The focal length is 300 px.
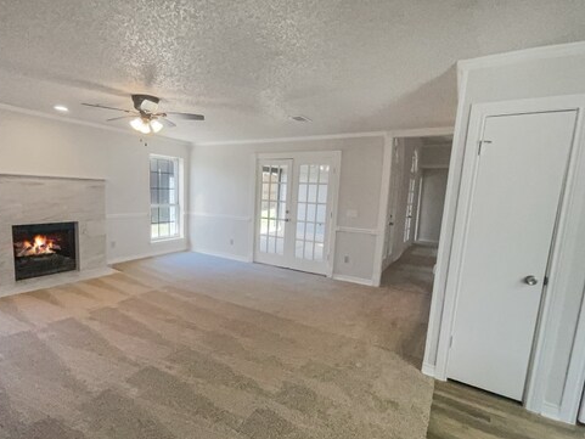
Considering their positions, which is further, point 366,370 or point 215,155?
point 215,155

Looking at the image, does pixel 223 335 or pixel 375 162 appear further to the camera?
pixel 375 162

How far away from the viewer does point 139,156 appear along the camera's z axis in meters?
5.60

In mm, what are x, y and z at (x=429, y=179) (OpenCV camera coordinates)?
(3925, -1141, 9631)

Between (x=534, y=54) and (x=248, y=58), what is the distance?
6.40ft

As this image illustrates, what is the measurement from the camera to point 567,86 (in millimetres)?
2294

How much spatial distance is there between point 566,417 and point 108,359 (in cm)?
348

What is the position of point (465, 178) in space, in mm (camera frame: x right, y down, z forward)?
(1293, -306, 2550)

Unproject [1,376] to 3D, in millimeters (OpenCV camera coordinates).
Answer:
(-2244, 1211, 2000)

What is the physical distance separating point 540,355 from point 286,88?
2.98 meters

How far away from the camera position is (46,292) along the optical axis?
3.70 meters

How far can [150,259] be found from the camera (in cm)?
572

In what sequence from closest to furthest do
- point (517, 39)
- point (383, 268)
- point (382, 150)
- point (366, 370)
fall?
point (517, 39) < point (366, 370) < point (382, 150) < point (383, 268)

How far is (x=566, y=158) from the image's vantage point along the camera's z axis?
2.31 metres

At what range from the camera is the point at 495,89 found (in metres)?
2.47

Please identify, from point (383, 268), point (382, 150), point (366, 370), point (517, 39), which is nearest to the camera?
point (517, 39)

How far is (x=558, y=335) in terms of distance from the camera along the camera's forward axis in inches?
93.0

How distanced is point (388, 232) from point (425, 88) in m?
3.35

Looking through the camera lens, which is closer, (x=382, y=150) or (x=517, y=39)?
(x=517, y=39)

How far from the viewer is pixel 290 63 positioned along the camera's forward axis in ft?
8.04

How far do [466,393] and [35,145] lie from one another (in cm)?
599

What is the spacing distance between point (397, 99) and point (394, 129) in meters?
1.65

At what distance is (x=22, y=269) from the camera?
12.9ft
